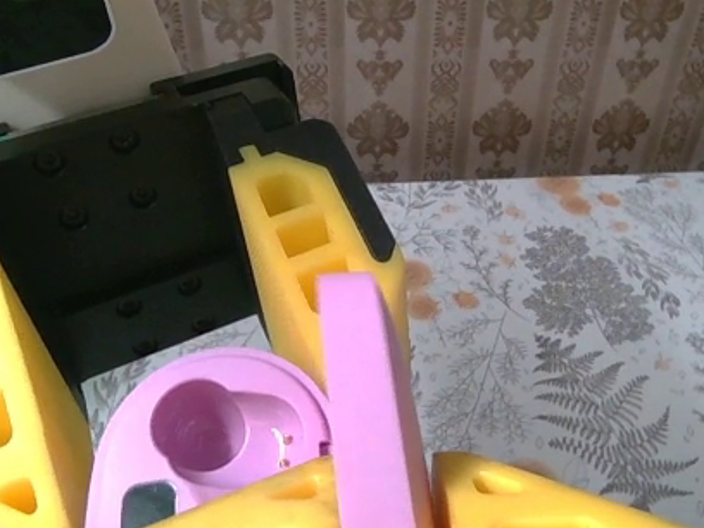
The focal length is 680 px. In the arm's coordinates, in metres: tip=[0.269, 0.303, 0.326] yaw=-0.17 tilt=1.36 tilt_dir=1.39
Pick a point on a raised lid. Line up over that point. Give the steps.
Raised lid: at (370, 385)
Spot straight below the gripper: (396, 485)
Gap right in the picture ≈ -0.005 m
Gap up in the picture ≈ -0.005 m (measured parallel to the ground, though from here the point appears above the landing spot)
Picture right, in the arm's axes = (cos(yaw), sin(yaw)) = (cos(-0.17), sin(-0.17)) = (0.986, -0.169)
Picture up, in the arm's axes = (-sin(yaw), cos(yaw)) = (0.169, 0.986)
Move = gap right · picture right + gap up · picture up = -0.005 · (0.986, -0.169) + (-0.005) · (0.169, 0.986) = (-0.006, -0.004) m
Goal = tip + move = (0.269, 0.303) + (-0.006, -0.004) = (0.263, 0.299) m
Distance to move = √((-0.006)² + (-0.004)²) = 0.007 m
Already lined up (within 0.02 m)? 0.007 < 0.02, so yes
